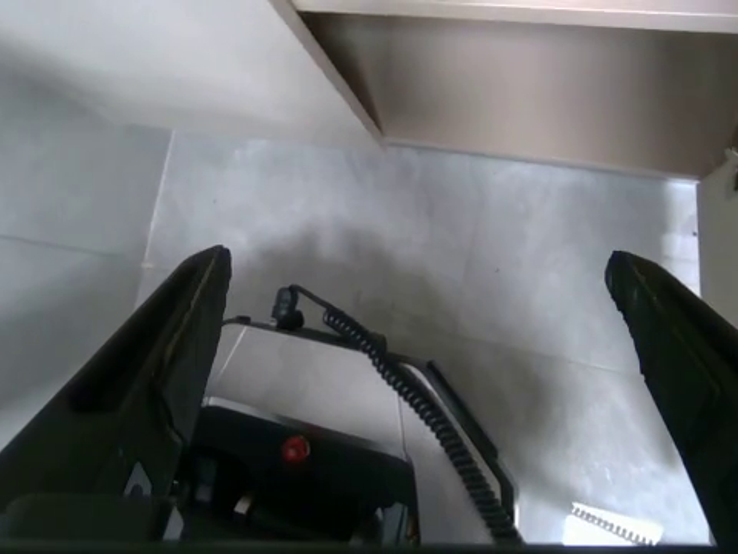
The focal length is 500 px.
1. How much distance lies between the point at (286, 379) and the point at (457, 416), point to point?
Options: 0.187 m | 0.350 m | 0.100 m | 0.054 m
0.187 m
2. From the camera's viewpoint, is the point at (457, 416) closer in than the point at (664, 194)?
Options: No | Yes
Yes
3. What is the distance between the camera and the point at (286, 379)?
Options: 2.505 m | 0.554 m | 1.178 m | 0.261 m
0.554 m
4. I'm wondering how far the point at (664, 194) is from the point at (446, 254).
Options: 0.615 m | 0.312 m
0.312 m
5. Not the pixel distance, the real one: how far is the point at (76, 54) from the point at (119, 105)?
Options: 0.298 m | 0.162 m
0.162 m
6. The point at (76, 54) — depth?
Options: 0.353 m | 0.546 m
0.546 m
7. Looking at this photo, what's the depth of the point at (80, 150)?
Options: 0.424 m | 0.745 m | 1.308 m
0.745 m
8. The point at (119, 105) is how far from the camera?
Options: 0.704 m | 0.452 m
0.704 m
